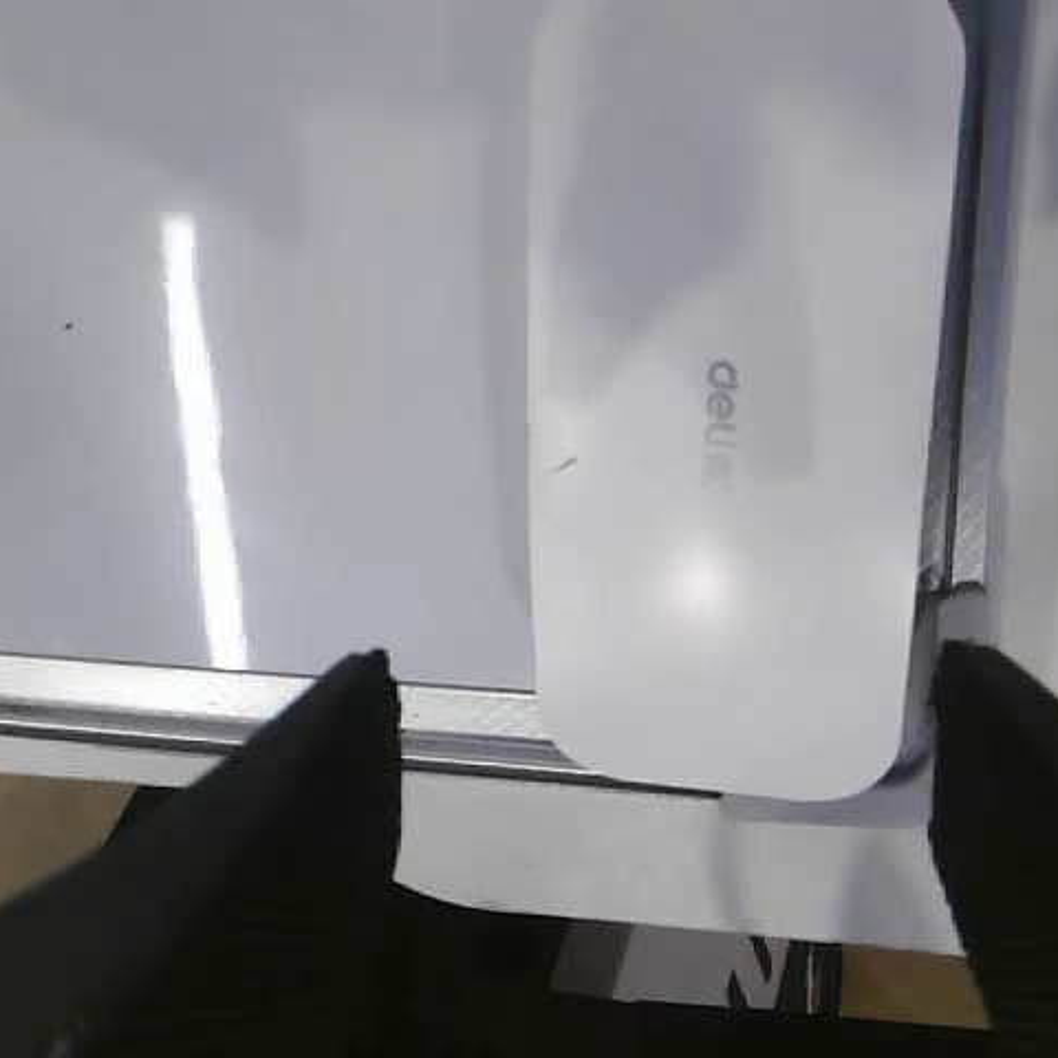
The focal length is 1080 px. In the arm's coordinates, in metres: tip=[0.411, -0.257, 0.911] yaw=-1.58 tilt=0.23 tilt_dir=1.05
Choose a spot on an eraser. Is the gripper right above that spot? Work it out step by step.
Eraser: pixel (735, 400)
Going straight down, the gripper lands at: (718, 552)
Offset right in the image ~ 0.003 m
Offset up in the image ~ 0.025 m
Image right, in the arm's axes = (cos(yaw), sin(yaw)) = (cos(-1.58), sin(-1.58)) = (-0.009, -1.000)
Image up, in the arm's axes = (-sin(yaw), cos(yaw)) = (1.000, -0.009)
Move = offset right * image right + offset up * image up = 0.003 * (-0.009, -1.000) + 0.025 * (1.000, -0.009) = (0.025, -0.003) m
New position = tip + move = (0.411, -0.257) + (0.025, -0.003) = (0.436, -0.260) m
Distance to move = sqrt(0.025**2 + (-0.003)**2) = 0.025 m
Lined up (within 0.02 m)? 0.025 >= 0.02, so no
